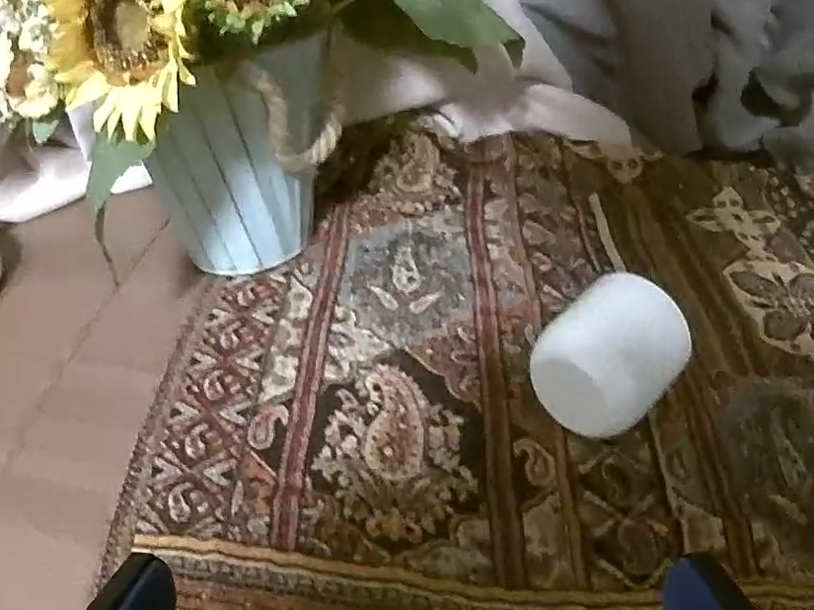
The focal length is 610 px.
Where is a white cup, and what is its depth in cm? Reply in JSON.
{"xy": [610, 368], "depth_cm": 27.4}
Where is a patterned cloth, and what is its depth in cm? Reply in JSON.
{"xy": [427, 506], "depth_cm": 28.0}
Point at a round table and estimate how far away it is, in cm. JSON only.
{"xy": [33, 408], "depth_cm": 32.9}
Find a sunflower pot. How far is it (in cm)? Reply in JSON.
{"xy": [240, 181], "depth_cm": 34.8}
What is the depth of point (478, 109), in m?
0.483
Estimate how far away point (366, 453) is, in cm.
30.3
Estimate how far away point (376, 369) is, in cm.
34.4
